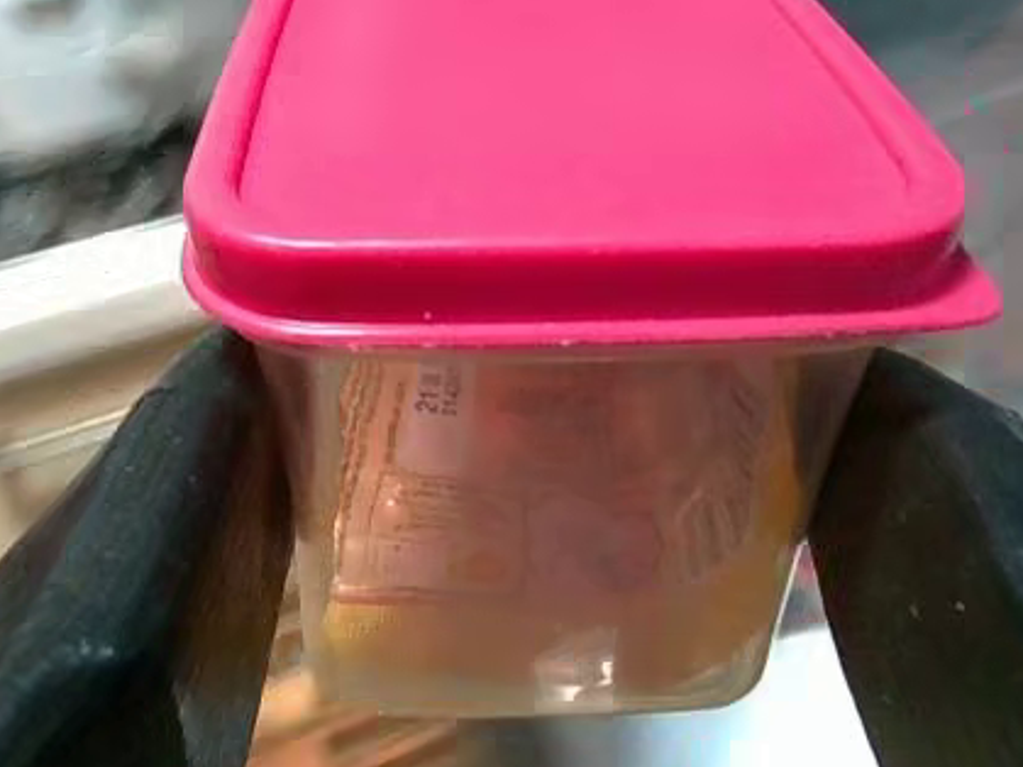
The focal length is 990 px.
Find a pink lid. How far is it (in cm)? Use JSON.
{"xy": [501, 125], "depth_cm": 8.8}
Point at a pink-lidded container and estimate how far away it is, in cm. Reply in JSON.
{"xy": [562, 211], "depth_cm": 7.3}
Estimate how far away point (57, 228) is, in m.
0.851
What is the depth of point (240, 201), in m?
0.075
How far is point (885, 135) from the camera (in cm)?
8.3
